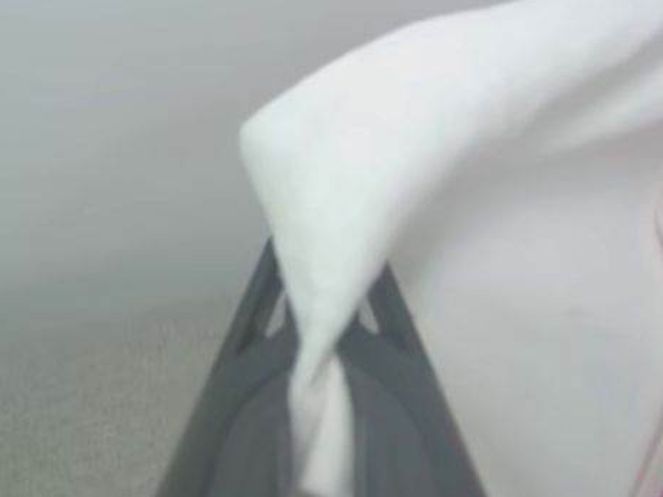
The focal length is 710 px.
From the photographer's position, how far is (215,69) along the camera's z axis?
0.449 m

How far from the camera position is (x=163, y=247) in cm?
53.4

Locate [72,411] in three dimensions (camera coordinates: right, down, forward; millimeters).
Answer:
(-126, 79, 353)

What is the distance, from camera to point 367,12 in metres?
0.444

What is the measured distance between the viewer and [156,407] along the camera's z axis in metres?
0.353

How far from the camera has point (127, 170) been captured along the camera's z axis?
48.5 centimetres

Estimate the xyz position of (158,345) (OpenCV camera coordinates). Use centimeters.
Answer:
(-9.3, 5.2, 38.7)

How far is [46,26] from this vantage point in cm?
41.1

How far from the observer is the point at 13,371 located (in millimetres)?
374

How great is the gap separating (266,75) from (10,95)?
16.0 cm

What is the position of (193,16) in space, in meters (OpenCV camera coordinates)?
(-0.085, -0.143, 0.425)

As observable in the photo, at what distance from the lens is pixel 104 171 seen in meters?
0.483

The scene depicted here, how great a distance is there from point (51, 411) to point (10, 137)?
194 mm

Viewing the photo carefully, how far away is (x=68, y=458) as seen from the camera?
1.086 ft
